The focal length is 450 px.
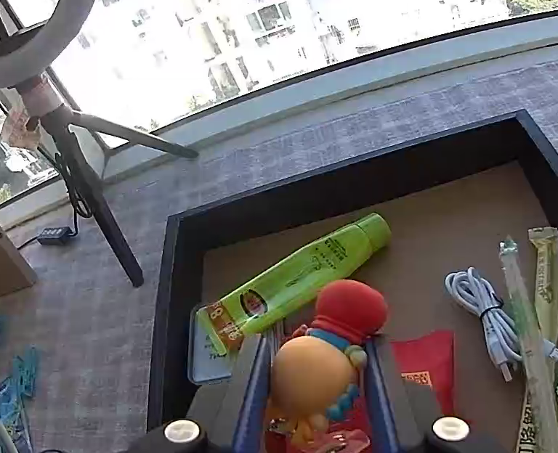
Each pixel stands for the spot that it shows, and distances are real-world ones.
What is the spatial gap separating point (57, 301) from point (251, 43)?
36.5cm

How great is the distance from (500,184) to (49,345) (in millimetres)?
463

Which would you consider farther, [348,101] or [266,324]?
[348,101]

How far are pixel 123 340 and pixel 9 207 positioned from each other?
387mm

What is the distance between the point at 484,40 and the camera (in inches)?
17.91

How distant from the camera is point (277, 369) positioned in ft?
0.367

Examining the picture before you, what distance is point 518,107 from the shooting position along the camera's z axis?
391 mm

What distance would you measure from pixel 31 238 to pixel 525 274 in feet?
1.945

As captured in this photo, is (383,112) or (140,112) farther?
(140,112)

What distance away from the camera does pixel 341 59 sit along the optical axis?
1.633 ft

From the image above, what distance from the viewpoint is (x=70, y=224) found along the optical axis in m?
0.541

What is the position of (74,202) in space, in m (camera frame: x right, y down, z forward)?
(-0.222, -0.026, 0.449)

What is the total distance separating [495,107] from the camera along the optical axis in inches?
15.78

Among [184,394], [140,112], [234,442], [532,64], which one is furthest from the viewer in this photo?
[140,112]

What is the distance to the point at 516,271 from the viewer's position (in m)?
0.253

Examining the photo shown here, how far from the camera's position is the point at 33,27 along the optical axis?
0.301 meters

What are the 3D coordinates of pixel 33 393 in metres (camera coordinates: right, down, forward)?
(-0.252, 0.167, 0.382)

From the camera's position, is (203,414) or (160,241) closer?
(203,414)

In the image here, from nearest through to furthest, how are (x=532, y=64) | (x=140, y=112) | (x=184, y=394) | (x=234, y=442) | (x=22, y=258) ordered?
(x=234, y=442) < (x=184, y=394) < (x=532, y=64) < (x=22, y=258) < (x=140, y=112)

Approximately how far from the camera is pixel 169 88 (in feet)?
1.697

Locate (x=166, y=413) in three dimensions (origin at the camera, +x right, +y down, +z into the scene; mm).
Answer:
(-76, 123, 272)

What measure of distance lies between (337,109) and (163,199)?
219mm

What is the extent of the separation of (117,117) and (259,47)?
0.203 metres
